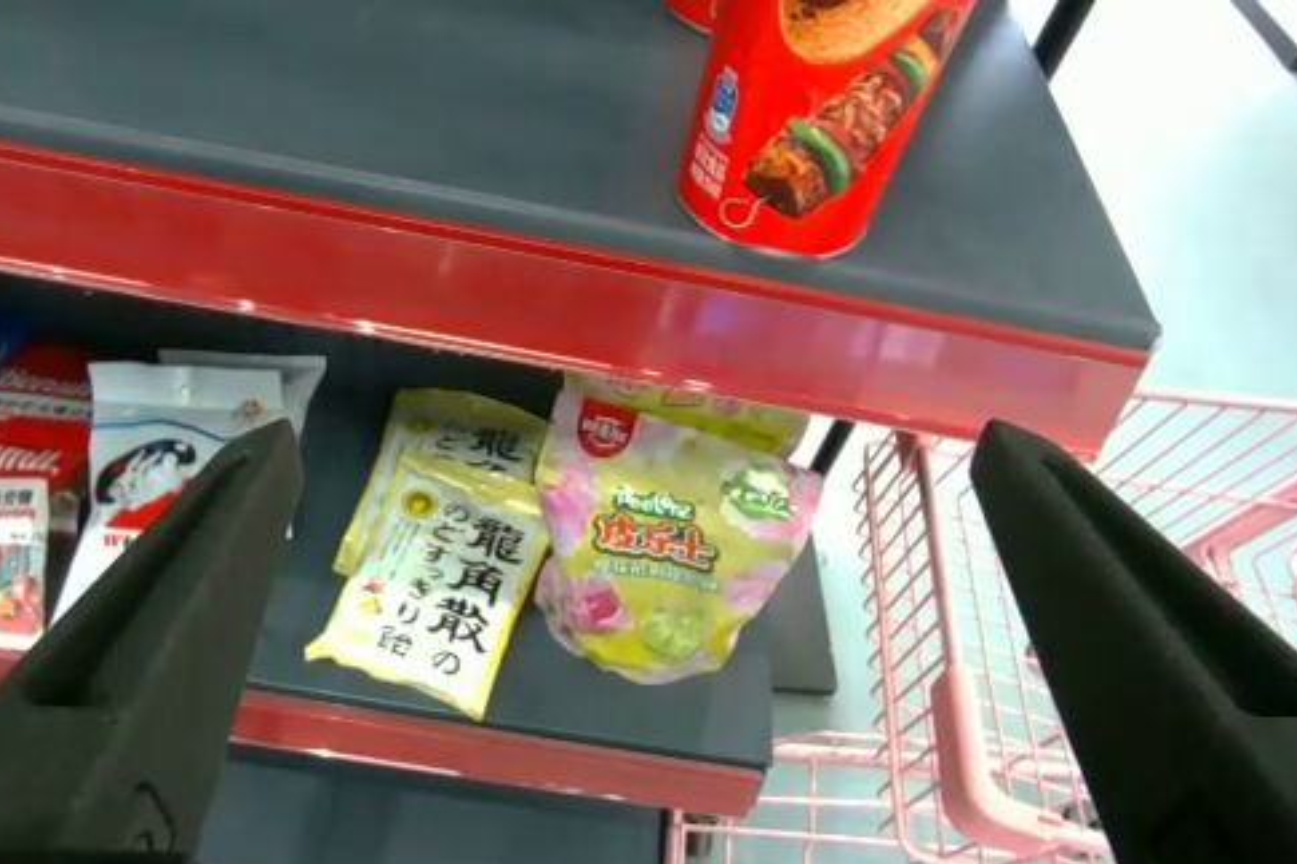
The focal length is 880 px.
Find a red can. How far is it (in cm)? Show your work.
Position in the image: (822, 108)
Edges: (702, 93), (909, 134)
Apparent span = √((909 − 702)² + (134 − 93)²) = 211 px
Actual span ≈ 6.0 cm
Distance from the camera = focal length × actual span ÷ apparent span = 880 × 6.0 ÷ 211 = 25.0 cm
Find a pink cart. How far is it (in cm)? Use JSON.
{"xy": [972, 761], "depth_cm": 40.7}
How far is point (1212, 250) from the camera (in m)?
2.233
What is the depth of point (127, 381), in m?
0.671
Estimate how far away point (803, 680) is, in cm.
121.6
